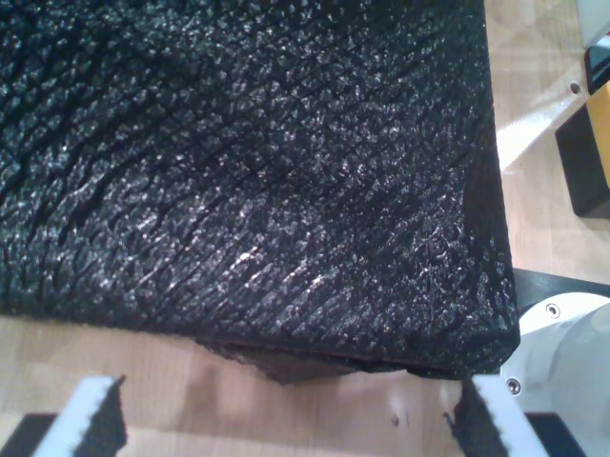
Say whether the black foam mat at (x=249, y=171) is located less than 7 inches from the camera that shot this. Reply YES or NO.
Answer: NO
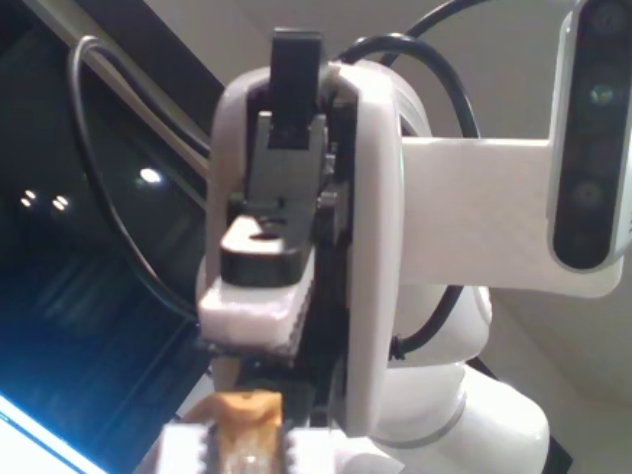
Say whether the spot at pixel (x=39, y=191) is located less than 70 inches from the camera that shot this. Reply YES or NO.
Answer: NO
